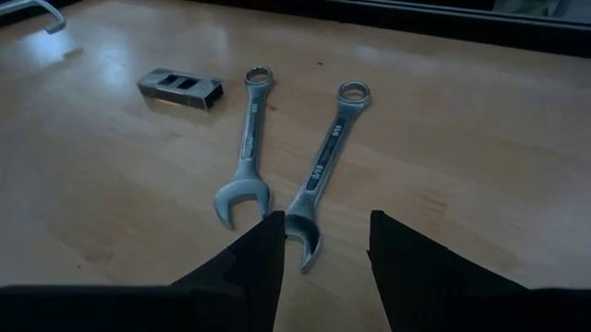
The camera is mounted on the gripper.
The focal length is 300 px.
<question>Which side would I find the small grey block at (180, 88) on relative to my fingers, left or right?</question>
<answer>Left, judging by the image.</answer>
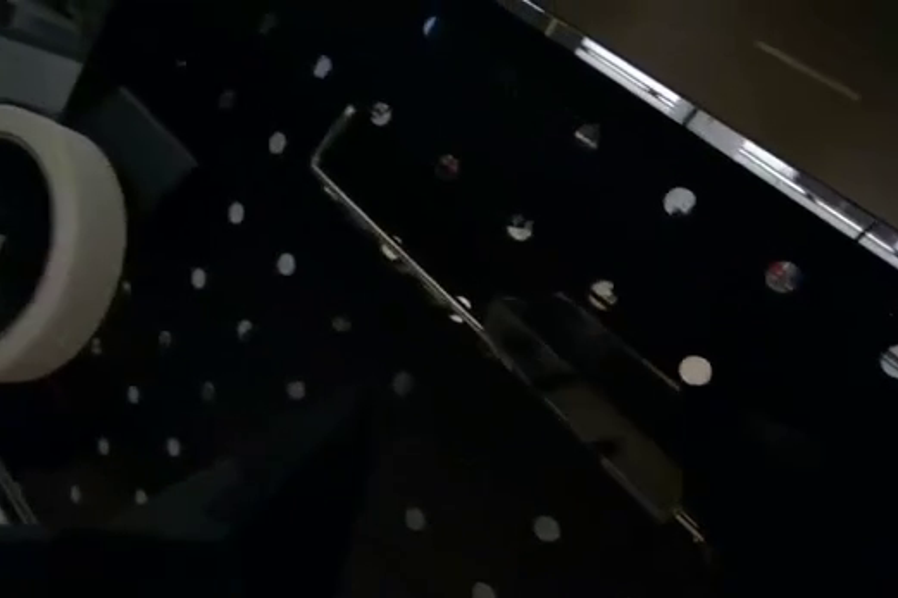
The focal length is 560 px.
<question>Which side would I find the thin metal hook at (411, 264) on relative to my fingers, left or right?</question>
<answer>Left, judging by the image.</answer>
